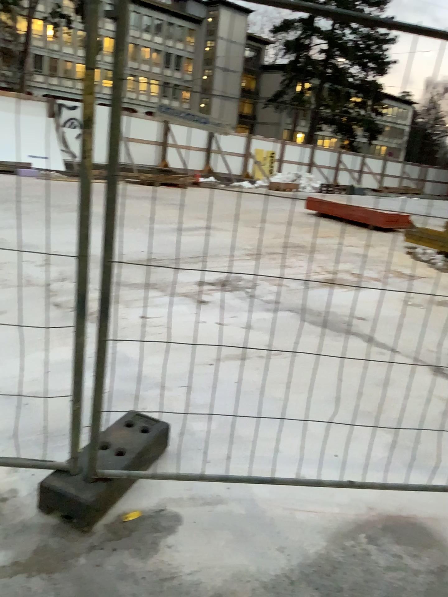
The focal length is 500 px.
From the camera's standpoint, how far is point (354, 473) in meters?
2.49

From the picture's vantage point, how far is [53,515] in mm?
1952

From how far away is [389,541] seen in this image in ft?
6.87

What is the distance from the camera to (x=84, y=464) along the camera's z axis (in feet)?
6.72

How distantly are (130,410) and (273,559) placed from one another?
1.01m

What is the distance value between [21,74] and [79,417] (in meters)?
1.38

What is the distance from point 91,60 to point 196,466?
72.4 inches

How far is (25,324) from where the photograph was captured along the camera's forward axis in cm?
362

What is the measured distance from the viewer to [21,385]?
2.86 metres

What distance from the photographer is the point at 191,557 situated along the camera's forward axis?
187cm

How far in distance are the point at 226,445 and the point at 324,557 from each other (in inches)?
30.7

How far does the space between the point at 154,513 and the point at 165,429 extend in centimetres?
50

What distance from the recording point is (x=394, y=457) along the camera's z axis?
8.48ft

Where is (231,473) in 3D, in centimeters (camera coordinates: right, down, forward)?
(4, 88, 241)

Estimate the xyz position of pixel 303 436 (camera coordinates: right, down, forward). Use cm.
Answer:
(43, 77, 264)

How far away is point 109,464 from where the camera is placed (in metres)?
2.17

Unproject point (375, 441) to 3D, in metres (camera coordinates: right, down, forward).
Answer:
(0.82, 0.80, 2.67)
